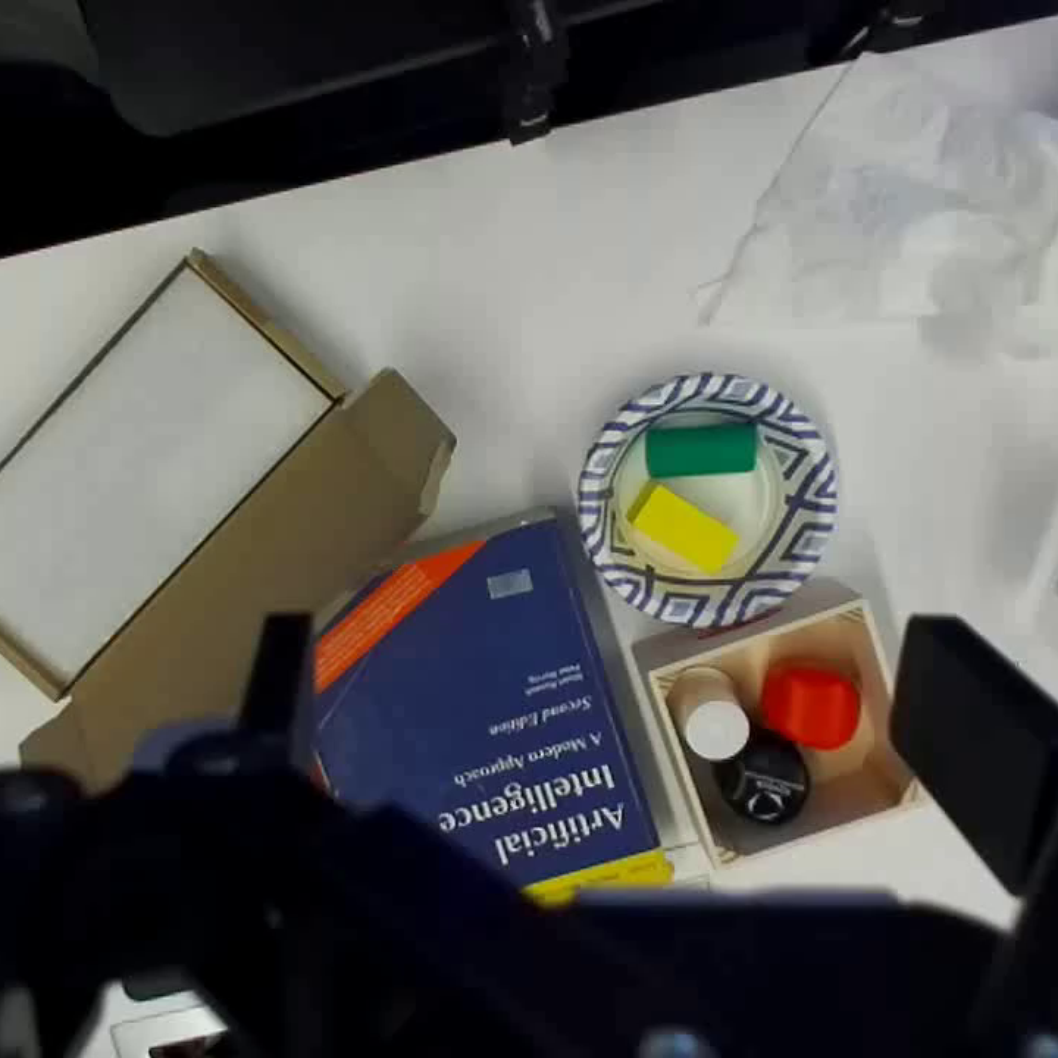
Before I pick it up, is the patterned bowl wider than 20 centimetres? Write 1 for yes and 0 for no.

0

Give the depth of the blue book relative to the camera. Round it. Spell it out.

Sixty-seven centimetres

Please give distance of the patterned bowl near [775, 501] from the box near [820, 629]. Round it. Spell it out.

Nine centimetres

